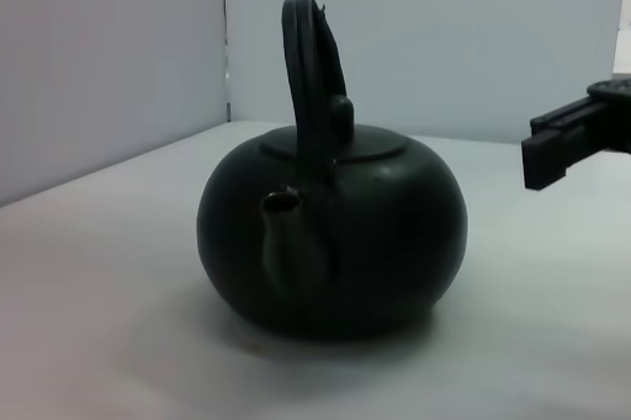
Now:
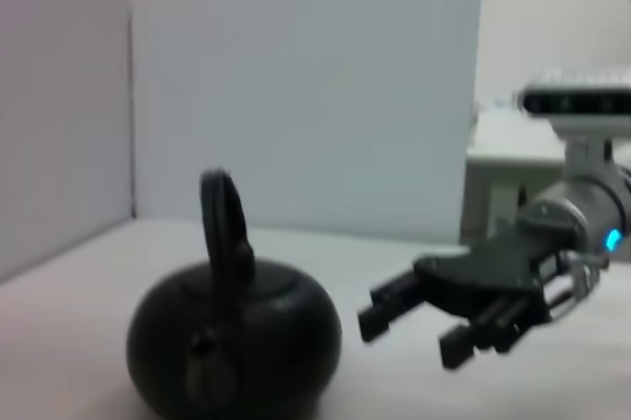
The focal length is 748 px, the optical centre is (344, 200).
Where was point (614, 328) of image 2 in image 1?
out of view
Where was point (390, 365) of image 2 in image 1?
[528, 268]
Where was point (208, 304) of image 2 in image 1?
[293, 168]
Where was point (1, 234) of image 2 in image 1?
[78, 126]
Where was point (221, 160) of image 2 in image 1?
hidden
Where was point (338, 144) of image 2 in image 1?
[457, 28]
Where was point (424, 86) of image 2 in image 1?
out of view
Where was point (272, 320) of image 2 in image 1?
[377, 189]
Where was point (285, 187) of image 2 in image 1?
[394, 84]
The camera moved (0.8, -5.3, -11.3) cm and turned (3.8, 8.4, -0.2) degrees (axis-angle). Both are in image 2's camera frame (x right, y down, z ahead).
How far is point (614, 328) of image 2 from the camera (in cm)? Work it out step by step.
Match in image 1: out of view, so can't triangulate
Estimated depth ≈ 64.3 cm
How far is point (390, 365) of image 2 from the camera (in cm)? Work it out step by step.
Match in image 1: (528, 268)
Lens distortion: small
With the camera's turn undone = (528, 268) rotated by (-3.8, -8.4, 0.2) degrees = (416, 317)
Parallax in y = 317 − 365 = -48 px
Pixels from centre = 317 − 200 = 117 px
Depth = (focal length × move down − pixels from centre × move ahead) ÷ parallax = (748 × (-5.3) − 117 × (-11.3)) ÷ (-48) = (-3964.4 − (-1322.1)) ÷ (-48) = -2642.3 ÷ (-48) = 55.0 cm
